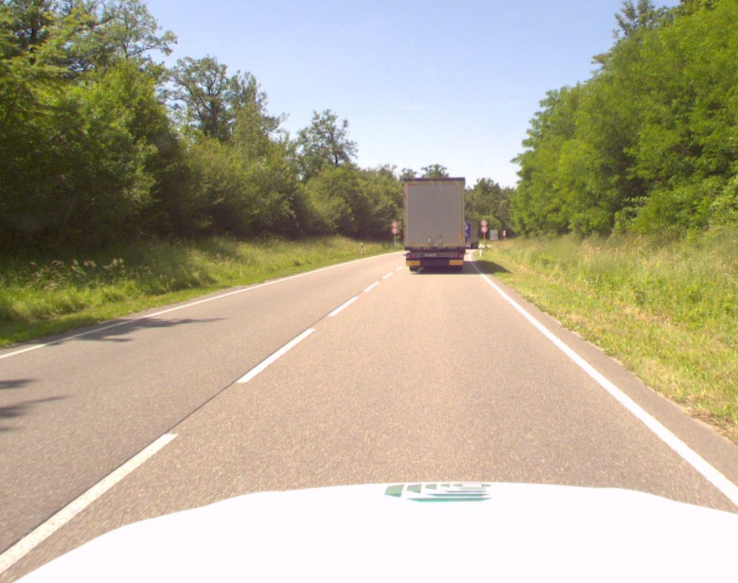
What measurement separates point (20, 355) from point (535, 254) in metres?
24.7

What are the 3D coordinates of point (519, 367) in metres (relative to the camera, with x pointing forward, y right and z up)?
(7.50, 1.75, -0.85)

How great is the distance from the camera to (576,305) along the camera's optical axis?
44.4 ft

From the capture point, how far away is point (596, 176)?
2908 cm

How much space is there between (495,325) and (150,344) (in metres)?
5.47

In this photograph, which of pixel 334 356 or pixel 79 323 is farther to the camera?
pixel 79 323

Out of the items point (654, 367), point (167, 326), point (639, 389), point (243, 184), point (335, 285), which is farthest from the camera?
point (243, 184)

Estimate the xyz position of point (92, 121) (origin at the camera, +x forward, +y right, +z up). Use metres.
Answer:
(23.46, -9.52, 5.92)

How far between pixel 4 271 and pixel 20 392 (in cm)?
1382

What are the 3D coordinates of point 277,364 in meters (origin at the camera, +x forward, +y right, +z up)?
(8.20, -1.07, -0.85)

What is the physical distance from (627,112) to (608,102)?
960mm

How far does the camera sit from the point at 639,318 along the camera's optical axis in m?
11.7

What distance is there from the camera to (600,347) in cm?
868

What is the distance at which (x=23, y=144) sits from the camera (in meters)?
22.2

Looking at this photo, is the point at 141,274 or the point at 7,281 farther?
the point at 141,274

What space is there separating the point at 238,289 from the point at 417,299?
7.66 metres

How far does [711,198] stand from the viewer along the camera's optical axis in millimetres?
19906

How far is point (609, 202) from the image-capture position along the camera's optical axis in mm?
29212

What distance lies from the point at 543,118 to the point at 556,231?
1312 cm

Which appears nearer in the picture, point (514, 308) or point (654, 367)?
point (654, 367)

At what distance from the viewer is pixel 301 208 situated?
2372 inches

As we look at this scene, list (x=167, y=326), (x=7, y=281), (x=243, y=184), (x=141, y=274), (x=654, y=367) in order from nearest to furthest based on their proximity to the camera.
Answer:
(x=654, y=367)
(x=167, y=326)
(x=7, y=281)
(x=141, y=274)
(x=243, y=184)

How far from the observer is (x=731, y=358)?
759 cm
